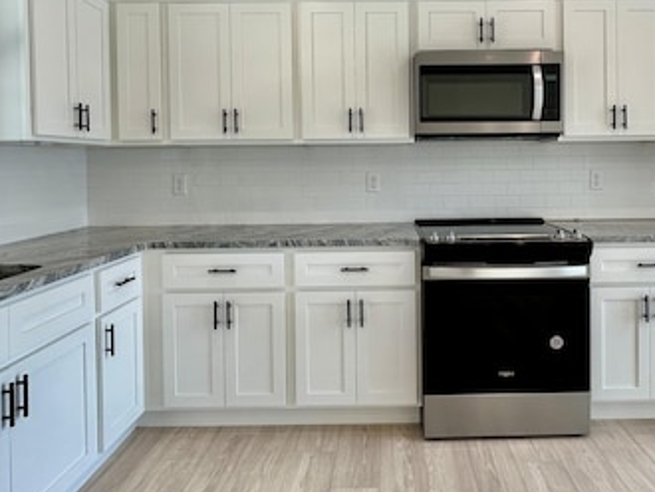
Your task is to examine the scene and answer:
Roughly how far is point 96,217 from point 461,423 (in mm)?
2425

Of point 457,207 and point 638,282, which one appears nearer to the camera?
point 638,282

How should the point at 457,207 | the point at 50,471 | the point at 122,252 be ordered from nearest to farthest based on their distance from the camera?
the point at 50,471
the point at 122,252
the point at 457,207

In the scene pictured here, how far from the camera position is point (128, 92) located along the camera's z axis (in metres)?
3.27

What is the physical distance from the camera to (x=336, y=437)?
2.99 metres

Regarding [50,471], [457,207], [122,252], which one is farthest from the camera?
[457,207]

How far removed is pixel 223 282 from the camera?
9.91 feet

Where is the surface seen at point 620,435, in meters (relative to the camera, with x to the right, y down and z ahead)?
(1.42, 0.90, 2.83)

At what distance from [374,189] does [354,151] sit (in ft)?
0.84

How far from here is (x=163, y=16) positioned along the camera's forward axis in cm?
321

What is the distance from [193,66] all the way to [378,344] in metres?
1.78

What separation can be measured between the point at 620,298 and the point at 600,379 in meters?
0.41

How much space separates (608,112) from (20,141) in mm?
2903

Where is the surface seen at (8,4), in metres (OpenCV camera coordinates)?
(-1.33, -1.03, 2.54)

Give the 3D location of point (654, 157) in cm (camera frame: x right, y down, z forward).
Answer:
(198, -53, 332)

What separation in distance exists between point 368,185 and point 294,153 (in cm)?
48

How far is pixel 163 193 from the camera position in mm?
3666

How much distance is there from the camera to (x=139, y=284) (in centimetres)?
302

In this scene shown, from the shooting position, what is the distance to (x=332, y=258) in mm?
2948

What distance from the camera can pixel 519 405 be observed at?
111 inches

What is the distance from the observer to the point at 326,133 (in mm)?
3209

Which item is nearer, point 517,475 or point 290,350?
point 517,475

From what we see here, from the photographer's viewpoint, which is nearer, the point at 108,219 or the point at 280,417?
the point at 280,417
